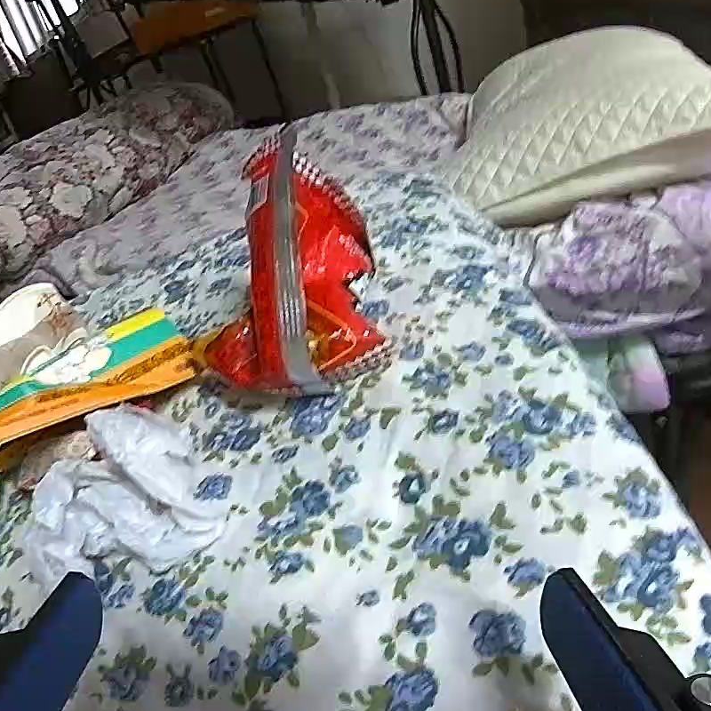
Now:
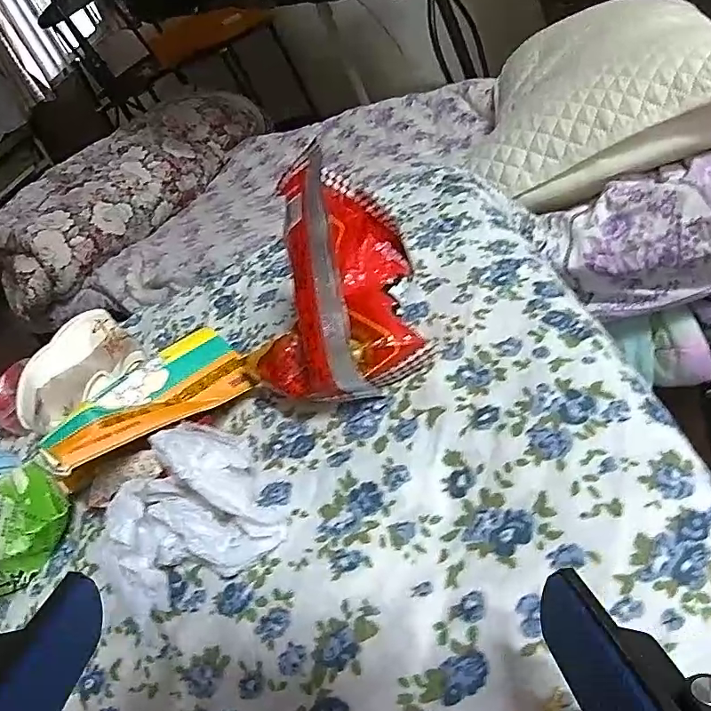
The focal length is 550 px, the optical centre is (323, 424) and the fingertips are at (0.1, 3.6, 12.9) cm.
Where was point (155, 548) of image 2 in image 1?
[83, 536]
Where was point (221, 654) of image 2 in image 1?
[147, 656]
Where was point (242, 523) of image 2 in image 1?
[176, 515]
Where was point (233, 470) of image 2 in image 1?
[171, 457]
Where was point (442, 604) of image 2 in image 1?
[389, 616]
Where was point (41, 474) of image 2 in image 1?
out of view
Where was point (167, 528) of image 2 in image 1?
[97, 515]
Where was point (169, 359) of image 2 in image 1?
[113, 338]
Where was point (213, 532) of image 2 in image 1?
[145, 523]
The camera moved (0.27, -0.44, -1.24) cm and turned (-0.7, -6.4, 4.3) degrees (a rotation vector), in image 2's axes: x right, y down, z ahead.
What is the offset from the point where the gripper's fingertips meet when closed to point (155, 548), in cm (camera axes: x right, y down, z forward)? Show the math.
Same point in image 1: (83, 536)
Lens distortion: too large to triangulate
Depth: about 18.6 cm
Right of the camera: about -6.0 cm
Down from the camera: about 4.4 cm
From the fingertips = (right, down, depth) - fingertips = (-6.0, 4.4, 18.6) - (0.1, 3.6, 12.9) = (-6.1, 0.8, 5.7) cm
Is that point where the fingertips would close? no
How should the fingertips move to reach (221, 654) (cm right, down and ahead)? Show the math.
Same point in image 1: (147, 656)
Lens distortion: too large to triangulate
Depth: about 17.3 cm
Right of the camera: about -3.4 cm
Down from the camera: about 7.8 cm
From the fingertips = (right, down, depth) - fingertips = (-3.4, 7.8, 17.3) - (0.1, 3.6, 12.9) = (-3.5, 4.2, 4.4) cm
Is that point where the fingertips would close? no
